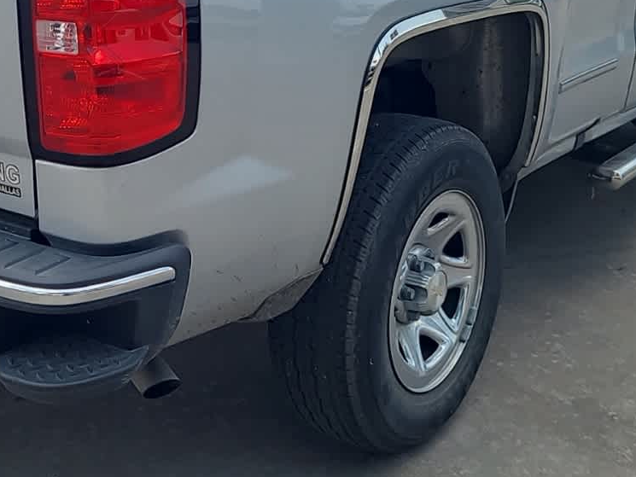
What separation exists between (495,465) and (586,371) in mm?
672

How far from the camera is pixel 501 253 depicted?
3.09 meters

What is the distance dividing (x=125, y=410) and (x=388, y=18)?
4.72ft

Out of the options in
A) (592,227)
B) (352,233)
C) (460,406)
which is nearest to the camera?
(352,233)

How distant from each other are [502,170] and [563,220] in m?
1.53

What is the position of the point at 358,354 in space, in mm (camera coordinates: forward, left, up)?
(2520, -91, -269)

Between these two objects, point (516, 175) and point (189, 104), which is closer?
point (189, 104)

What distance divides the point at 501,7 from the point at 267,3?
37.2 inches

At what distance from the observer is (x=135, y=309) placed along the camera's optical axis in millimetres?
1946

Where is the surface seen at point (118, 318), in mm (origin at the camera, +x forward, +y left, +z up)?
(1972, 379, -153)

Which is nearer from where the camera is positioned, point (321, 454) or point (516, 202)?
point (321, 454)

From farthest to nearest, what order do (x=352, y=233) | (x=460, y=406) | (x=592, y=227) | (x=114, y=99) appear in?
(x=592, y=227), (x=460, y=406), (x=352, y=233), (x=114, y=99)

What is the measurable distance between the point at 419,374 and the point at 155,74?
1328 mm

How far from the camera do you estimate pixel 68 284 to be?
72.2 inches

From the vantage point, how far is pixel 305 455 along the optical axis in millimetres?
2899

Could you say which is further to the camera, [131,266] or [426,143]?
[426,143]

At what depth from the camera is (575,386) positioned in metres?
3.34

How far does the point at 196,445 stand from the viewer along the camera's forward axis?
292 cm

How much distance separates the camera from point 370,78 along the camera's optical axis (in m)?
2.32

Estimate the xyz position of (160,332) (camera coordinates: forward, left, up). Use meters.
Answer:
(2.01, 0.30, -0.18)

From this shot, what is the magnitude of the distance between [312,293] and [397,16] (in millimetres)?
673

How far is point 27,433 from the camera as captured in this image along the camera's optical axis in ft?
9.59

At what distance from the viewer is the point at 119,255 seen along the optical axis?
1937mm
